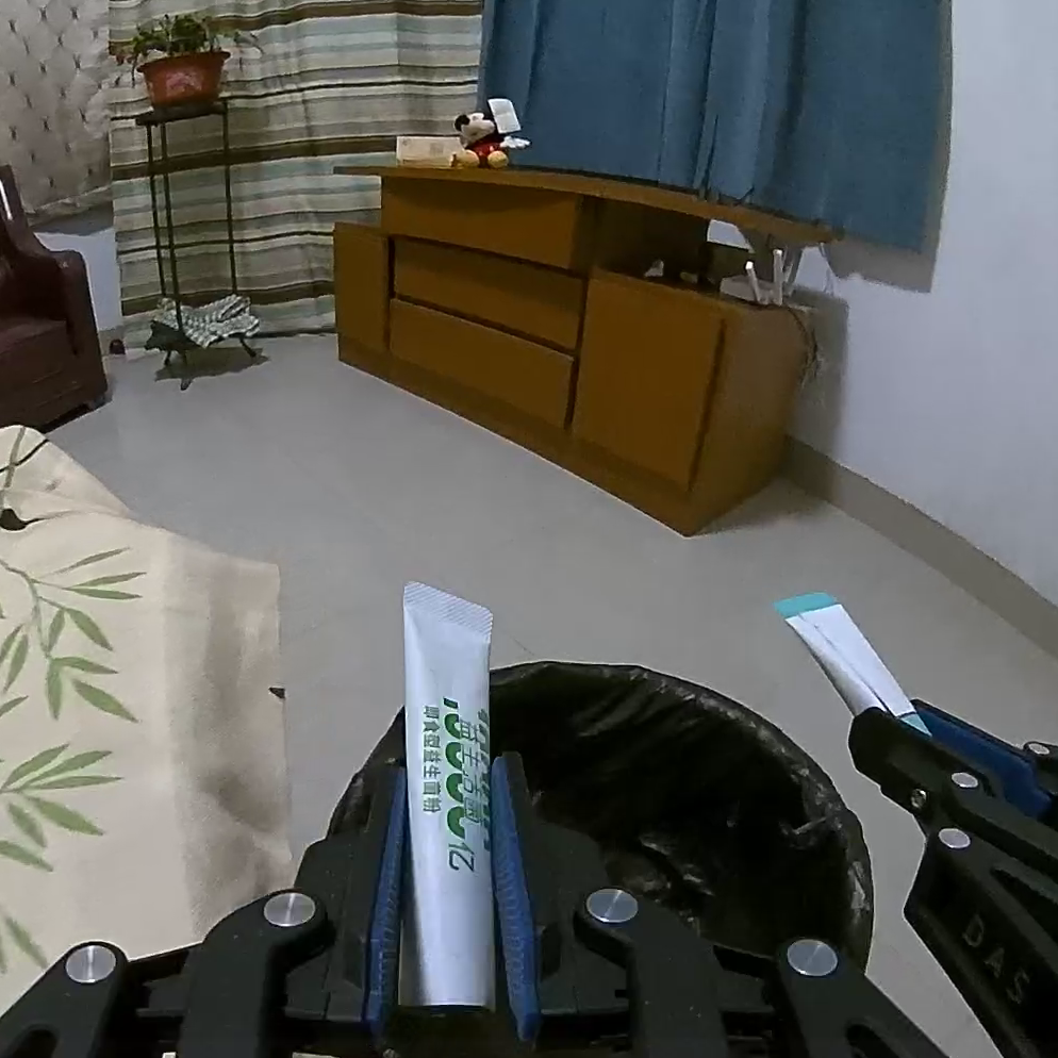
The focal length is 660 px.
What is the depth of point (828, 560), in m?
1.29
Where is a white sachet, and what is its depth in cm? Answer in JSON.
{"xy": [448, 715], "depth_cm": 12.6}
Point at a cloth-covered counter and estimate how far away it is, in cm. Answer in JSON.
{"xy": [98, 673], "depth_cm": 18.5}
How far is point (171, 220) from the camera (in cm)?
181.6
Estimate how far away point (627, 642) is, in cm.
108.0
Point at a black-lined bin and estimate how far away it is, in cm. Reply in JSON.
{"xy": [705, 779], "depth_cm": 32.5}
